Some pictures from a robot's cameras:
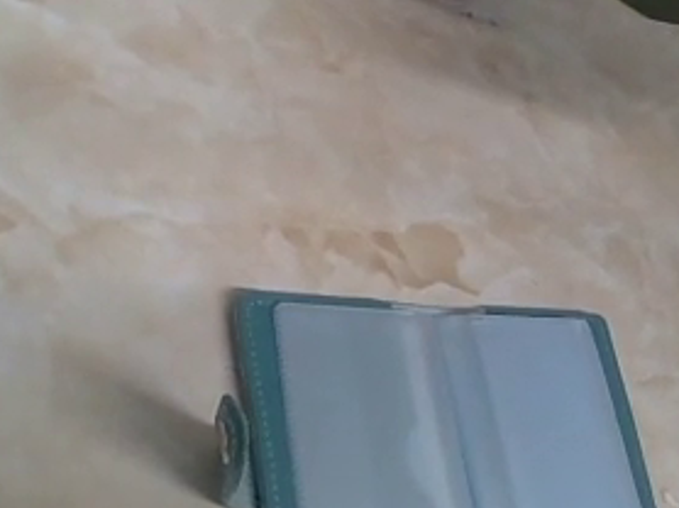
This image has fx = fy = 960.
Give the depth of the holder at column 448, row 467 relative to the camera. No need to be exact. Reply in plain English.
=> Along the camera's viewing axis, the holder at column 448, row 467 is 29 centimetres out.
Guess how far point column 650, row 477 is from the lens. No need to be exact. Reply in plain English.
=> In camera coordinates, point column 650, row 477 has a depth of 35 centimetres.
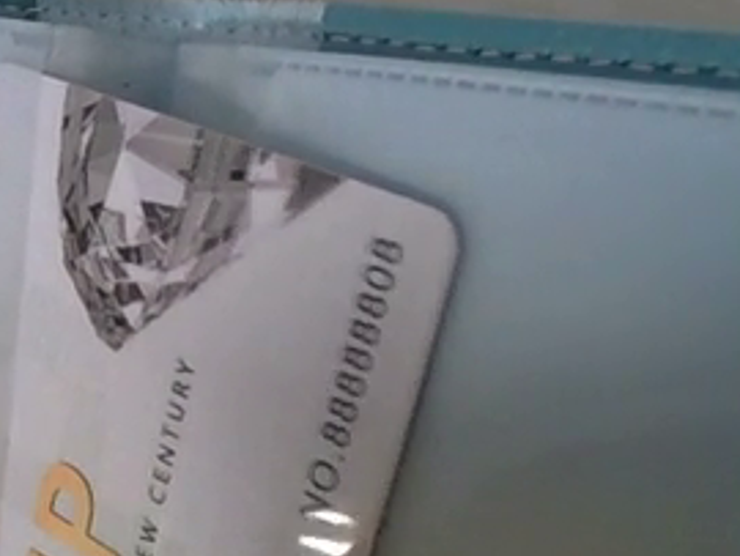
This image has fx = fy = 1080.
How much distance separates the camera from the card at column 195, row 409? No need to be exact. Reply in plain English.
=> In camera coordinates, the card at column 195, row 409 has a depth of 10 centimetres.
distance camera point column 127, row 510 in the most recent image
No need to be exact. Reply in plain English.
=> Point column 127, row 510 in the most recent image sits 10 centimetres from the camera.
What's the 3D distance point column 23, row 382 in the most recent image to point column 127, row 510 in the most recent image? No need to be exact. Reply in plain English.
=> The estimated distance from point column 127, row 510 in the most recent image to point column 23, row 382 in the most recent image is 2 centimetres.
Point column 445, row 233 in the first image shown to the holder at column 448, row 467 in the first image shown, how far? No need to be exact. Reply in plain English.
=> In the real scene, point column 445, row 233 in the first image shown and the holder at column 448, row 467 in the first image shown are separated by 9 centimetres, point to point.
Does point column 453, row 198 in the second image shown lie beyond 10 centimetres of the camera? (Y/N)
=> N
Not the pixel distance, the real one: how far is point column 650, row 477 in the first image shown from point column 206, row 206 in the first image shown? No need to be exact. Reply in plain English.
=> From point column 650, row 477 in the first image shown to point column 206, row 206 in the first image shown it is 19 centimetres.
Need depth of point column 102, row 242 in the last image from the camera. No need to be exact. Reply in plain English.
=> The camera is separated from point column 102, row 242 in the last image by 10 centimetres.
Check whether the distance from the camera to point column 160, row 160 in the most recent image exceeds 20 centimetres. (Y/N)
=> N
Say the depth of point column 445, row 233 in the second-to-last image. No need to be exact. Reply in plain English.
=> The range from the camera to point column 445, row 233 in the second-to-last image is 35 centimetres.
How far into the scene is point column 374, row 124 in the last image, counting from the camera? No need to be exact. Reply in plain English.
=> The depth of point column 374, row 124 in the last image is 9 centimetres.
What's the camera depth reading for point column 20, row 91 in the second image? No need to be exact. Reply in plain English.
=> Along the camera's viewing axis, point column 20, row 91 in the second image is 11 centimetres out.
